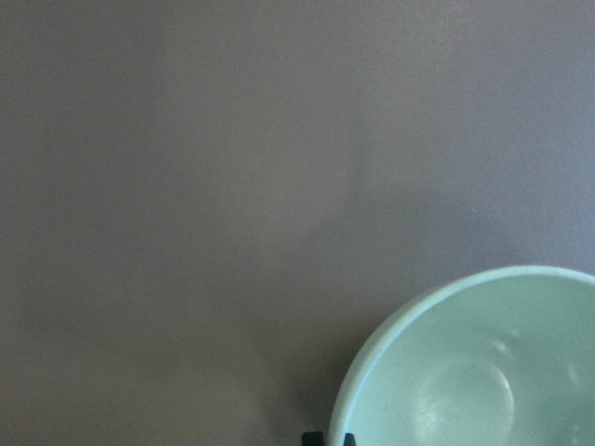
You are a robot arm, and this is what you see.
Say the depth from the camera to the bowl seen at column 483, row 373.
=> 18.3 centimeters.
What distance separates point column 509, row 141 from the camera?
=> 19.6 centimeters.
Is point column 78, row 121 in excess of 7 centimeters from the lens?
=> Yep.
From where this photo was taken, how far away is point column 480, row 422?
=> 18.3 centimeters.
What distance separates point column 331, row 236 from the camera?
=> 18.6 centimeters.
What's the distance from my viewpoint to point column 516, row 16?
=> 19.7 centimeters.
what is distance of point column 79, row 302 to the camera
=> 17.3 centimeters.
